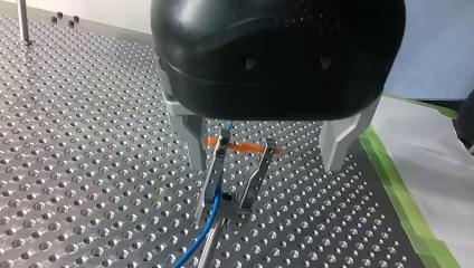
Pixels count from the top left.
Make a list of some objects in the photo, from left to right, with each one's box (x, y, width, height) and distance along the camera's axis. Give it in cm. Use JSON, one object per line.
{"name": "metal post", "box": [17, 0, 13, 45], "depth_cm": 50.9}
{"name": "metal clamp stand", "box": [196, 130, 80, 138], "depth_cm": 19.5}
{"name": "metal post", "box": [198, 218, 28, 50], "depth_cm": 21.5}
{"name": "metal post", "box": [240, 138, 36, 71], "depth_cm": 19.4}
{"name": "green tape", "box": [360, 126, 99, 142], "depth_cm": 39.3}
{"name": "white paper sheet", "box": [372, 97, 102, 170], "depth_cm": 61.4}
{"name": "green tape", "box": [383, 94, 74, 25], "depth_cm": 81.8}

